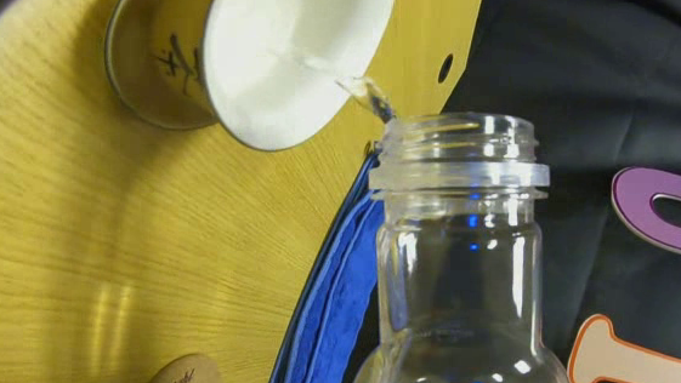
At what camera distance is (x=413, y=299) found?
0.08 meters

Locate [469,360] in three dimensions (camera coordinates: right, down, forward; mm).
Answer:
(26, 40, 71)

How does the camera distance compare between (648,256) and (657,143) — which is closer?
(648,256)

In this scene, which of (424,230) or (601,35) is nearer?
(424,230)

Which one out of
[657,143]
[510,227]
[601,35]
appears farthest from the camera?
[601,35]

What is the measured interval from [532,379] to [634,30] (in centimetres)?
91.8

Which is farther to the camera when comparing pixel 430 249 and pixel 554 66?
pixel 554 66

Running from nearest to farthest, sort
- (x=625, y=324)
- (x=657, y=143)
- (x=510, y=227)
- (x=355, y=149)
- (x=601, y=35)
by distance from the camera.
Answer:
(x=510, y=227), (x=355, y=149), (x=625, y=324), (x=657, y=143), (x=601, y=35)

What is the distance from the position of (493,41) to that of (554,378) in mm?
837

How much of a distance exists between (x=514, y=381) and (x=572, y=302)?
1.760 ft

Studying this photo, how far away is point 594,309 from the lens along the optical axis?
0.47 metres

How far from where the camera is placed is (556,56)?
2.255ft

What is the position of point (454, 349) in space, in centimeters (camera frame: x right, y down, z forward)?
(2.3, 3.8, 7.3)

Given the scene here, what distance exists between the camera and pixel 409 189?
81 mm

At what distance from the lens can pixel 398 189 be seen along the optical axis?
8.3 cm

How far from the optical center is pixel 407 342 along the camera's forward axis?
8.0 cm

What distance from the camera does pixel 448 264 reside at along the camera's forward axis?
7.6 centimetres

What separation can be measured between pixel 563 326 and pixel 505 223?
20.98 inches

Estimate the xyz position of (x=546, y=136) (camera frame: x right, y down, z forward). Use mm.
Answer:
(361, -133, 635)

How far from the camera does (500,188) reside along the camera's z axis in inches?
2.94

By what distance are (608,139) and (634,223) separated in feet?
0.68

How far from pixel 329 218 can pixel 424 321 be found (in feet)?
0.87

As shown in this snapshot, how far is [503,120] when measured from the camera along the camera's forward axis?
0.253 feet
